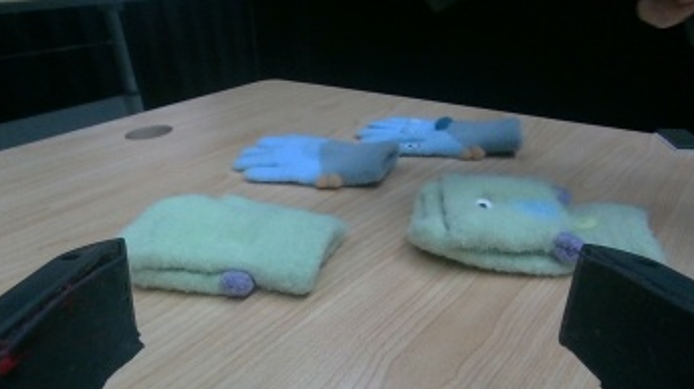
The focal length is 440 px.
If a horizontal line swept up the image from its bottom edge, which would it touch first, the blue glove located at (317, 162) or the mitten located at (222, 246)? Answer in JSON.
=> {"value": "the mitten"}
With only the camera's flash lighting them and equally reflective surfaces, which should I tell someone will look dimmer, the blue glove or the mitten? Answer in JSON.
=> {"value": "the blue glove"}
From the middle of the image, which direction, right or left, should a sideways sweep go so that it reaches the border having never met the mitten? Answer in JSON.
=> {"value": "right"}
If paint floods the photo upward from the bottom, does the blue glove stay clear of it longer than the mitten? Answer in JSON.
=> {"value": "yes"}
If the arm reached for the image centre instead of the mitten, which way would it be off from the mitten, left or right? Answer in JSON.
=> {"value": "right"}
